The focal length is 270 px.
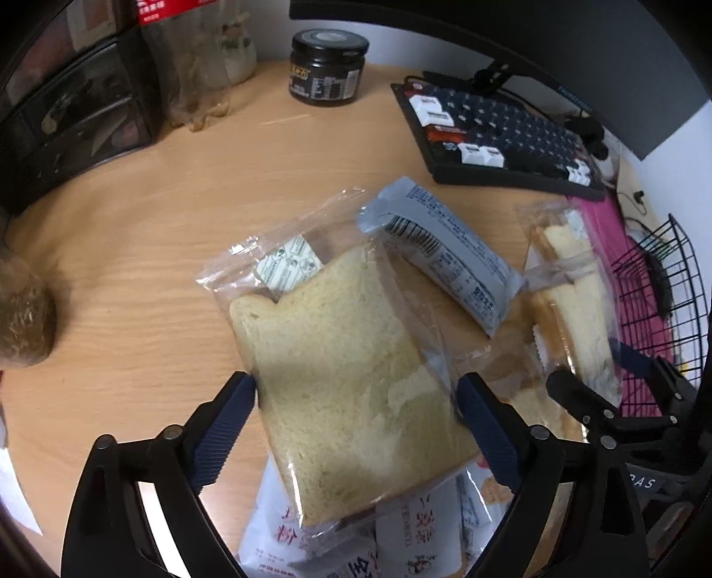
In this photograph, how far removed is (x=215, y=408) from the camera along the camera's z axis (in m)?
0.08

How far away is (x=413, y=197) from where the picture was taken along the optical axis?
15.1 centimetres

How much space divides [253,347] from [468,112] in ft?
0.85

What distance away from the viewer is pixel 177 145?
0.16 metres

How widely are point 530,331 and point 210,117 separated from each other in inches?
12.24

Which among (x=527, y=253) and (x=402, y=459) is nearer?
(x=402, y=459)

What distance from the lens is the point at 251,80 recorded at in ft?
0.66

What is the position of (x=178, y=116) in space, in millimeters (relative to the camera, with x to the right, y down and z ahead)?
(-145, -149, 153)

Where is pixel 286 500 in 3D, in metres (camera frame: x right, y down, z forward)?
(-0.033, 0.099, 0.105)

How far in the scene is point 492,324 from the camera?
0.15m

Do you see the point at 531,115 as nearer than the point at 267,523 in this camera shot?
No

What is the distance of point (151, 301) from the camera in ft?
0.42

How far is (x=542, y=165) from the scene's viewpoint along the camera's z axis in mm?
208

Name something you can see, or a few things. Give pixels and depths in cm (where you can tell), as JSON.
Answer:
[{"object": "black jar", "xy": [327, 67], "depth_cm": 15.9}, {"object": "grey packet", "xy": [450, 254], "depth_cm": 14.4}, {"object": "black drawer box", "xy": [67, 120]}, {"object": "bagged bread slice", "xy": [347, 391], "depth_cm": 10.2}]

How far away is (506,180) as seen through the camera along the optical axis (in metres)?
0.21

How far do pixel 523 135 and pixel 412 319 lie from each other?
0.25 metres

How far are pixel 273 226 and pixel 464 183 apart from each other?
0.507 feet

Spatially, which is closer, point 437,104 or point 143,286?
point 143,286
